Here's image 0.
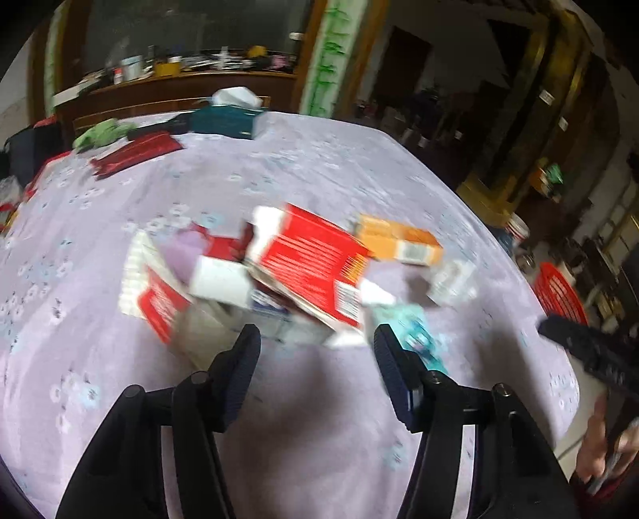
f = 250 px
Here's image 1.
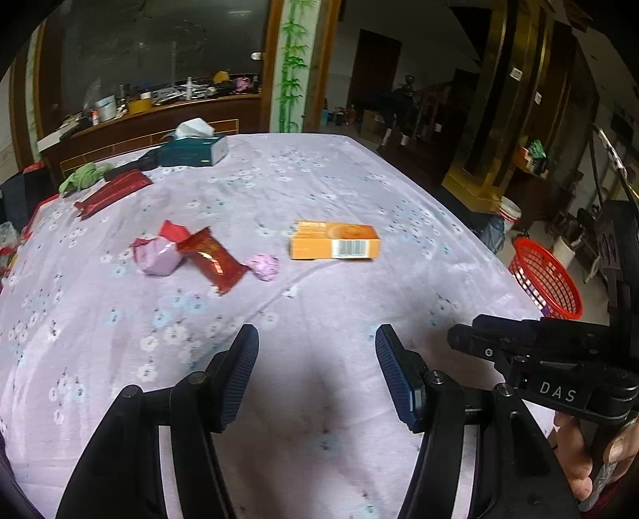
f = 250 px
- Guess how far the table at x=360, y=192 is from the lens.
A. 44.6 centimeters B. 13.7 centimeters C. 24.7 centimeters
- A
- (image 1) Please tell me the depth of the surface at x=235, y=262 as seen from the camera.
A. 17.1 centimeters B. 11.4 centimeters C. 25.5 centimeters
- C
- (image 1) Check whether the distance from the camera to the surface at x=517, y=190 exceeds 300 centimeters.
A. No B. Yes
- A
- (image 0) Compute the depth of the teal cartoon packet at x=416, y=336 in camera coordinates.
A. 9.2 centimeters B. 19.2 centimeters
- B
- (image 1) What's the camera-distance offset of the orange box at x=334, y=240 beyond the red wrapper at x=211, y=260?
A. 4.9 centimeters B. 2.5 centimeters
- A
